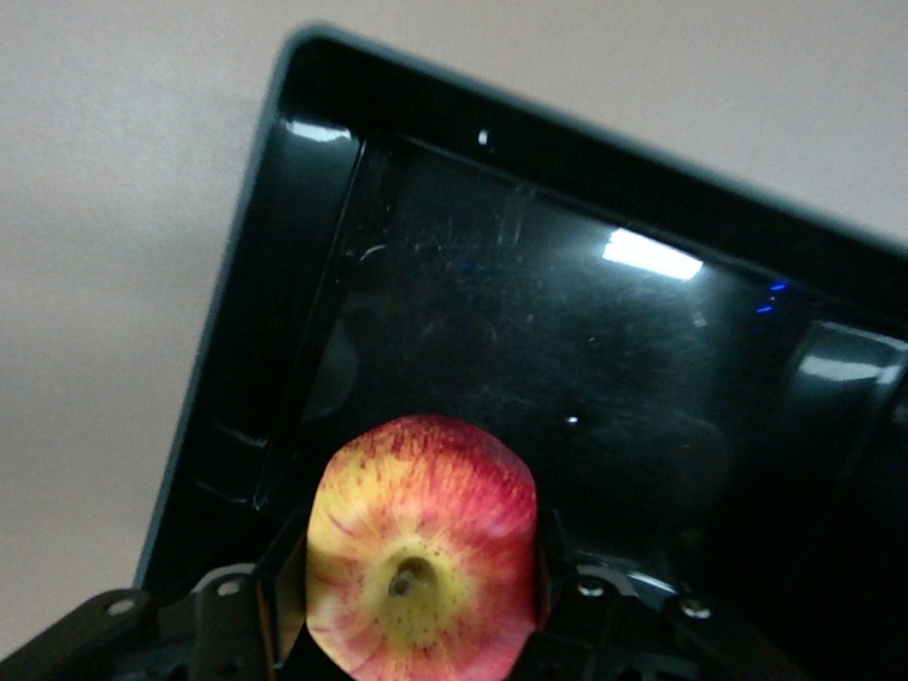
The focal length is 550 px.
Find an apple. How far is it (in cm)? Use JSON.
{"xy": [420, 539], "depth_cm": 13.4}
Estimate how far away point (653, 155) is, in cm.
17.6
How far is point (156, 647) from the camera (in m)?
0.10
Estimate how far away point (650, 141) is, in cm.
26.9
